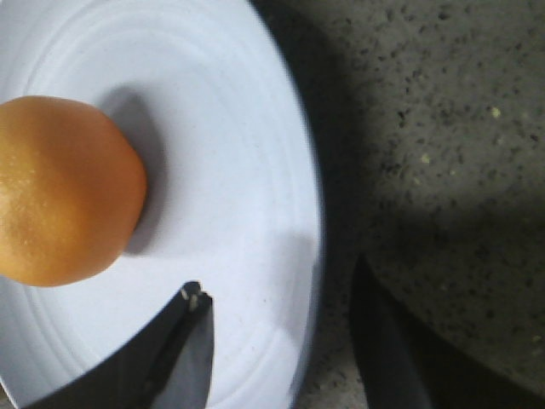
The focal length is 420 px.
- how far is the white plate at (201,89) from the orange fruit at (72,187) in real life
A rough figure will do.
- Approx. 6 centimeters
